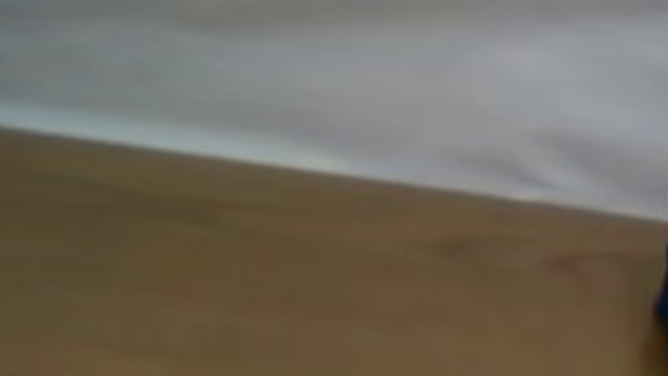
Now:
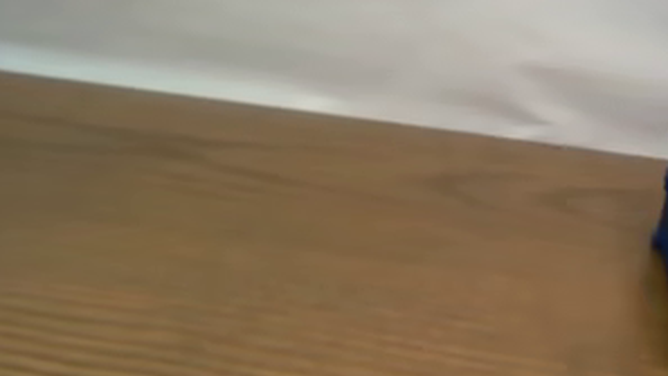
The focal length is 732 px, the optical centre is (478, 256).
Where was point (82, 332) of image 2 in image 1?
out of view
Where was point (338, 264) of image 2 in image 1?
[350, 330]
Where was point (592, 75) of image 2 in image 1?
[598, 141]
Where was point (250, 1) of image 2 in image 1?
[270, 68]
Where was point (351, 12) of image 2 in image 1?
[366, 80]
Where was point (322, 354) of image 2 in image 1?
out of view
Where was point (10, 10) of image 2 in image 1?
[40, 74]
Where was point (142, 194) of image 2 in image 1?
[163, 258]
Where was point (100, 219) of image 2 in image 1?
[122, 283]
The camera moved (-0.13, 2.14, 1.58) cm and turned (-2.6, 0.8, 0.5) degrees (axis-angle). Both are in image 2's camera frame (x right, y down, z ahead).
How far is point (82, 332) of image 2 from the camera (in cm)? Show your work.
In image 1: out of view, so can't triangulate
Estimated depth ~ 35.8 cm
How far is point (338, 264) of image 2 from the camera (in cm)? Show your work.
In image 1: (350, 330)
Lens distortion: small
Without the rotation = (350, 330) rotated by (2.6, -0.8, -0.5) degrees = (340, 298)
Parallax in y = 298 - 264 = 34 px
Pixels from centre = 298 - 256 = 42 px
Depth = (focal length * move down - pixels from centre * move ahead) / parallax = (732 * 2.14 - 42 * 1.58) / 34 = (1566.48 - 66.36) / 34 = 1500.12 / 34 = 44.1 cm
